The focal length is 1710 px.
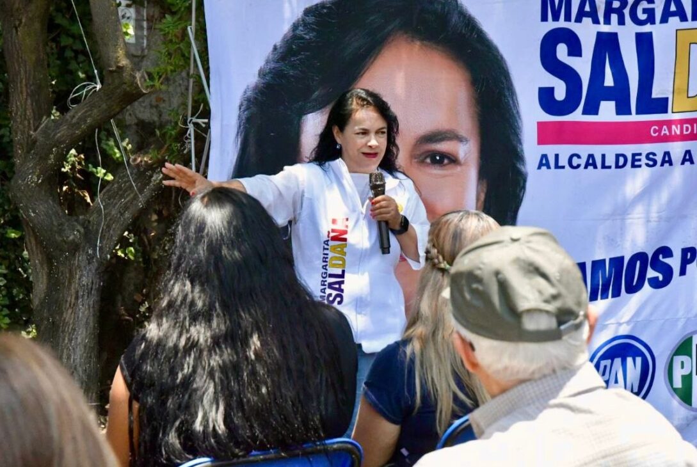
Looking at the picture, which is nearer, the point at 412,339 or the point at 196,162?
the point at 412,339

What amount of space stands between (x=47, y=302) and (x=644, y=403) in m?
7.09

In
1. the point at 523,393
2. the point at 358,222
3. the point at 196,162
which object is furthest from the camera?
the point at 196,162

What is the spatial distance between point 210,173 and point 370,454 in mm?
3423

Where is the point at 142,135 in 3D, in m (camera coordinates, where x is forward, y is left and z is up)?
(10.84, 1.31, 0.62)

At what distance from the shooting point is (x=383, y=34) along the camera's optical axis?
25.7ft

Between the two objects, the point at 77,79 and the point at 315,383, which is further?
the point at 77,79

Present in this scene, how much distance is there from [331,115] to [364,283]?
86cm

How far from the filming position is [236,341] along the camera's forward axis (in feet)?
12.1

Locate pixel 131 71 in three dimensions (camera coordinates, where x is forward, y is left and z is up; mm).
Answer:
(8844, 1125, 841)

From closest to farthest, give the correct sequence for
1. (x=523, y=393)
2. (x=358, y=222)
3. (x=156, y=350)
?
(x=523, y=393) → (x=156, y=350) → (x=358, y=222)

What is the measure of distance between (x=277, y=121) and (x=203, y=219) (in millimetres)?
3836

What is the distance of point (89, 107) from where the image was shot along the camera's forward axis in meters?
9.05

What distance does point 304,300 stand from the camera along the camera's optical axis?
3922mm

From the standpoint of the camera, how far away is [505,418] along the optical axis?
2.57 metres

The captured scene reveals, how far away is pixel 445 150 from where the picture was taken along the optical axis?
7879 mm

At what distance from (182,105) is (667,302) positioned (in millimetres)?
2835

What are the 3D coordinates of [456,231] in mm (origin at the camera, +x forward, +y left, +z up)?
(4512, -286, 6)

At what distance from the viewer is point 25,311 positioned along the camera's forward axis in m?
10.8

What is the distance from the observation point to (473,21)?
309 inches

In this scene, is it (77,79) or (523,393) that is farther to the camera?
(77,79)

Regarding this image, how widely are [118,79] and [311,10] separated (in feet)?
5.01

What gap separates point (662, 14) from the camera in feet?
26.2
